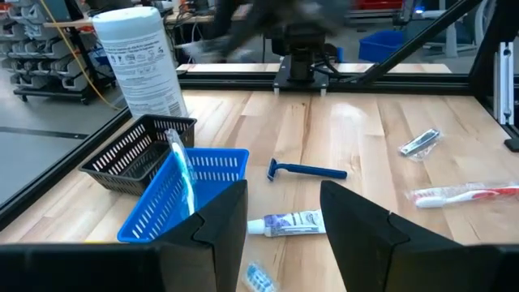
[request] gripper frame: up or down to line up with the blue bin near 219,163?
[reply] In the tool frame, pointing straight at the blue bin near 219,163 requires the gripper to move down.
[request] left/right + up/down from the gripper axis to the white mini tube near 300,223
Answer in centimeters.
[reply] It's 3.5 centimeters right and 13.4 centimeters down in the gripper's frame.
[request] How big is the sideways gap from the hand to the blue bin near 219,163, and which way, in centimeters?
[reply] It comes to 7.1 centimeters left.
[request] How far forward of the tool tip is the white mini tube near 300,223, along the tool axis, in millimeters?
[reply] 165 millimeters or so.
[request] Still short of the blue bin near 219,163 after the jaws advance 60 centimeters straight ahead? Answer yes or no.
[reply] No
